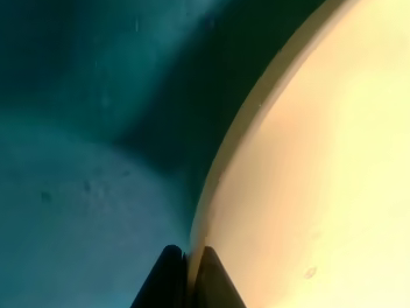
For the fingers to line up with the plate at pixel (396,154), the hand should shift 5 centimetres to the right.
